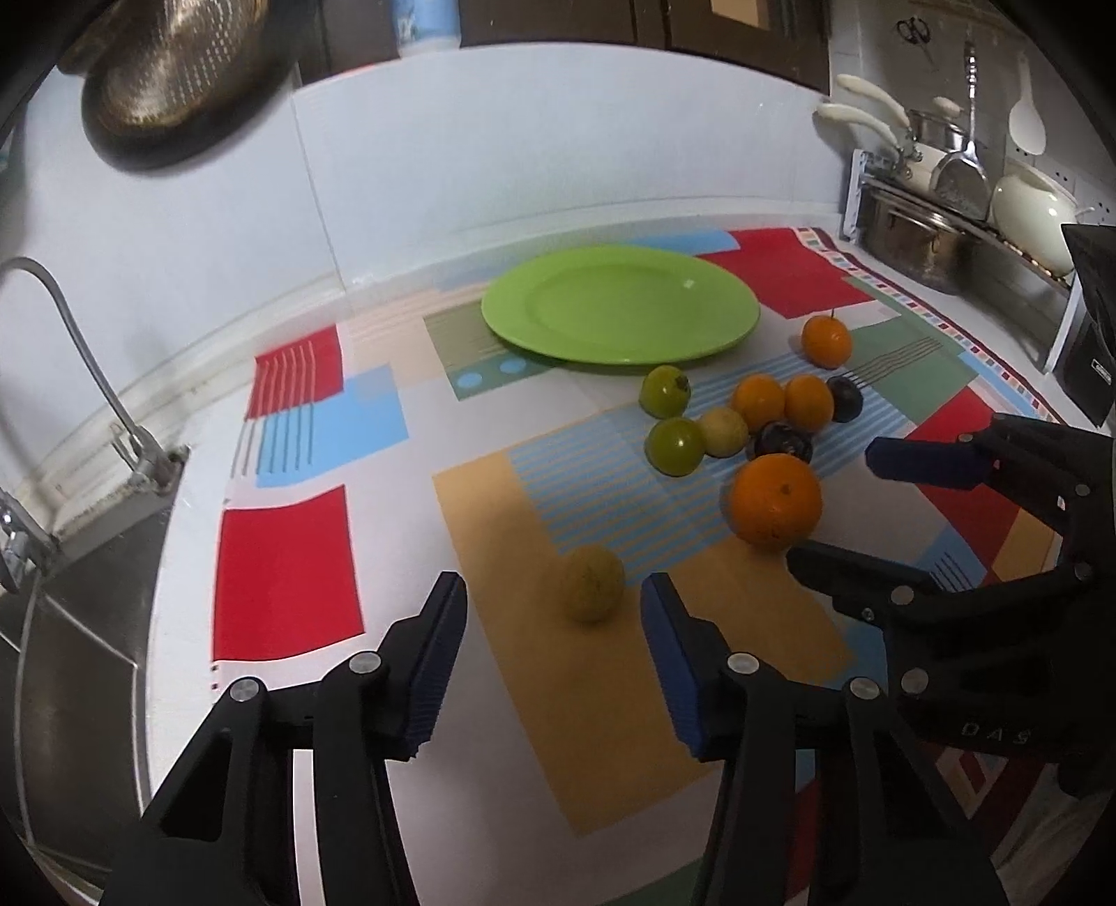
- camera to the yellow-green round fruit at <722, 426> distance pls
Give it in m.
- Looks like 0.197 metres.
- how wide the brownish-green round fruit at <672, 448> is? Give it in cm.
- Looks like 2.8 centimetres.
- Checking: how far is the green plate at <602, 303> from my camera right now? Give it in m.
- It's 0.328 metres away.
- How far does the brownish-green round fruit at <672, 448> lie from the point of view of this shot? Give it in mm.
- That's 193 millimetres.
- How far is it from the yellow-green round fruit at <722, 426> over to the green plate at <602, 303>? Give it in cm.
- My estimate is 18.0 centimetres.
